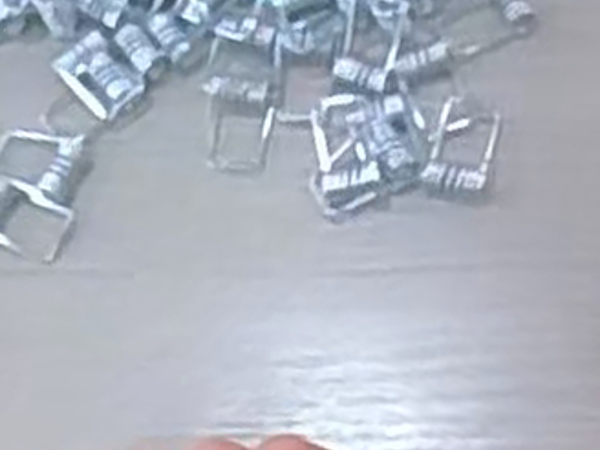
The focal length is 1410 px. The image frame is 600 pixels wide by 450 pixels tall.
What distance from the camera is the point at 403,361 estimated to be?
1.005 feet

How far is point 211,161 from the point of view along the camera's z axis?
331 millimetres

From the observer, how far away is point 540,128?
321 mm

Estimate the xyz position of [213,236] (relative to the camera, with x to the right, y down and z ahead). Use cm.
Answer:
(-1.9, 0.3, 32.4)

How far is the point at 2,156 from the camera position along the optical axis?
33.7 cm

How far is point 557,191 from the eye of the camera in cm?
31.5

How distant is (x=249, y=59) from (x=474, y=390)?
9.5 cm

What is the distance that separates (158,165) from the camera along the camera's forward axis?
1.088ft

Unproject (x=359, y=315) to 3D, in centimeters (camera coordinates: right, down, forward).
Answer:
(1.3, 2.0, 31.2)

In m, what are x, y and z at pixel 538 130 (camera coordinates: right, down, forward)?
(0.055, -0.022, 0.321)

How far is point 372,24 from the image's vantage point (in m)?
0.330

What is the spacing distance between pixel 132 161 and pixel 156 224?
16mm

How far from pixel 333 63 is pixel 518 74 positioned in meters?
0.043

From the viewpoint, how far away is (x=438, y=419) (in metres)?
0.298

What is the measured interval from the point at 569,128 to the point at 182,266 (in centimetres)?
9.3

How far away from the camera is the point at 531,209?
0.314 m

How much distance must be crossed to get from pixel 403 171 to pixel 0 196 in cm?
9.2

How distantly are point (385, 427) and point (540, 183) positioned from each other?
0.066 m
